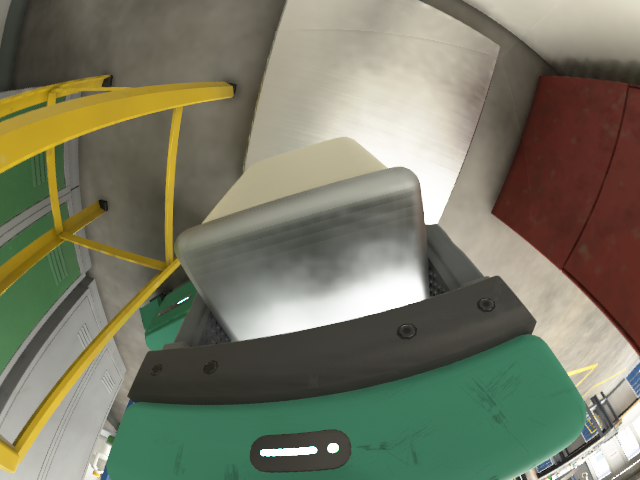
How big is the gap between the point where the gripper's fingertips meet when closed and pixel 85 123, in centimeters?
23.6

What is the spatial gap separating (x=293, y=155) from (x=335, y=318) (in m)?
0.106

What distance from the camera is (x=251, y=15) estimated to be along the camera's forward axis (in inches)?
16.43

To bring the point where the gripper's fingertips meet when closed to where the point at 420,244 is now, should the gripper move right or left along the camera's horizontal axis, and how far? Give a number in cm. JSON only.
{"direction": "right", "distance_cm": 3.7}

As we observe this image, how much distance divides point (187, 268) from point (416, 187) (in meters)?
0.085

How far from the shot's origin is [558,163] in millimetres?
425

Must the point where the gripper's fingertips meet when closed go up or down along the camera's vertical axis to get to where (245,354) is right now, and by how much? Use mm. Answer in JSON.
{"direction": "down", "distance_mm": 28}

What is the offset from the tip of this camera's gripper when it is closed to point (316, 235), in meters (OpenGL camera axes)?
(0.001, 0.003, 0.067)

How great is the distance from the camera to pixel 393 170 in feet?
0.271

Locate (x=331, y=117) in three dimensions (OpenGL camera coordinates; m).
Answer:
(0.022, 0.229, -0.467)

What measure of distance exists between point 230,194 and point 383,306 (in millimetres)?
86

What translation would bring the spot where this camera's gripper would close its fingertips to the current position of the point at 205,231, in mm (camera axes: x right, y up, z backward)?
(-38, 4, 66)

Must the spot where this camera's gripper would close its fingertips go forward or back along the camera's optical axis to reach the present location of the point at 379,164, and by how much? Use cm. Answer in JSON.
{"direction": "back", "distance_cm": 5.0}

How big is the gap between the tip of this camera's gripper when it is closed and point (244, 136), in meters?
0.488

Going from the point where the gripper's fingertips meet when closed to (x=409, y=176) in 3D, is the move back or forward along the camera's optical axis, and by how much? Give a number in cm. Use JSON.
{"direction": "back", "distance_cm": 7.3}

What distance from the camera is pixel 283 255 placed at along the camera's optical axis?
8.9cm

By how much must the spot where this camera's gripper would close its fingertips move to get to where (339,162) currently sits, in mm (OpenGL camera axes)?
(10, 35, 39)

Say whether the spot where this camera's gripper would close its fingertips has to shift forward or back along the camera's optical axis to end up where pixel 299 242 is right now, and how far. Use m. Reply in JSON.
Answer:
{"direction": "back", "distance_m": 0.066}

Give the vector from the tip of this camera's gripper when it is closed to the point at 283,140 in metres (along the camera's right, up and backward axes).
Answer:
(-0.068, 0.191, -0.332)

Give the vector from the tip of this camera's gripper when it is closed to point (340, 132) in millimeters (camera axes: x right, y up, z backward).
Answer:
(41, 206, -328)
